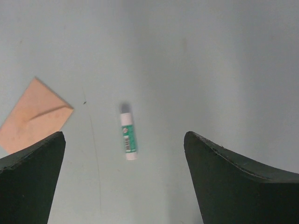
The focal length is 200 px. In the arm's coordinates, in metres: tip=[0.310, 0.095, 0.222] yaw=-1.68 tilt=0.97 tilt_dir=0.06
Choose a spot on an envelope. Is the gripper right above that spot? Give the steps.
Envelope: pixel (33, 118)
Where the gripper would land: (154, 129)
Gap right in the image ≈ -0.242 m
Gap up in the image ≈ 0.022 m
Image right, in the arm's axes = (cos(yaw), sin(yaw)) = (cos(-1.68), sin(-1.68)) = (-0.109, -0.994)
Image up, in the arm's axes = (-sin(yaw), cos(yaw)) = (0.994, -0.109)
Move = gap right × image right + gap up × image up = -0.242 × (-0.109, -0.994) + 0.022 × (0.994, -0.109) = (0.048, 0.238) m
Goal = tip + move = (0.310, 0.095) + (0.048, 0.238) = (0.358, 0.333) m
Length of the move = √(0.048² + 0.238²) = 0.243 m
Lined up (within 0.02 m)? 0.243 ≥ 0.02, so no
